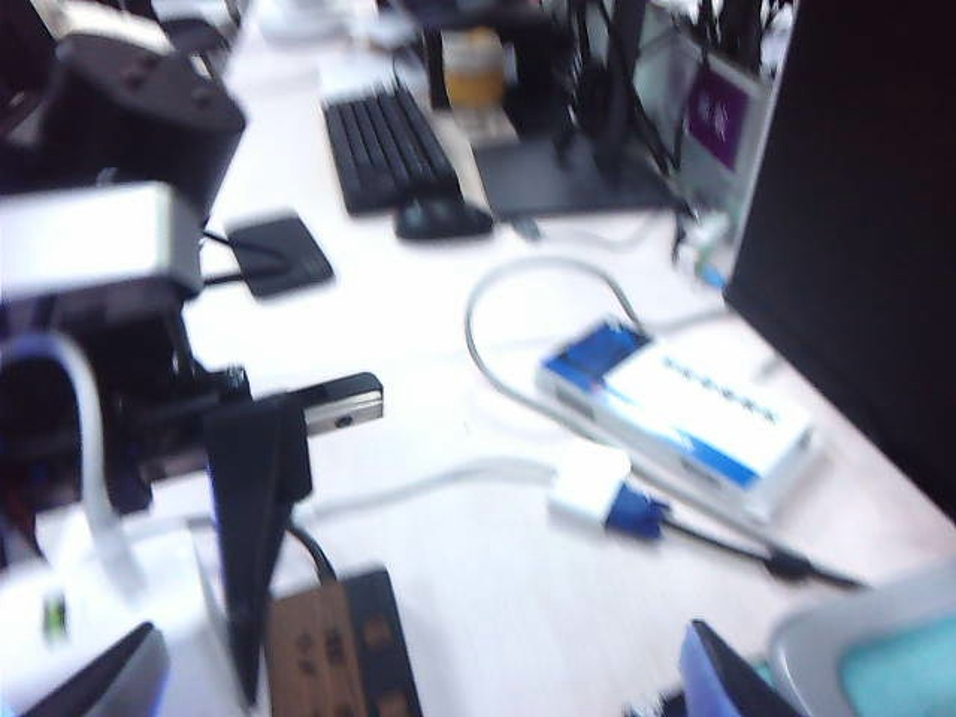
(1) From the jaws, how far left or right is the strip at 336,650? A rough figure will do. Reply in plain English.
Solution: It's 72 millimeters to the left.
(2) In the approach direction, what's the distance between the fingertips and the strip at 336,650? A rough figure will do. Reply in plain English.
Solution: 157 millimeters more.
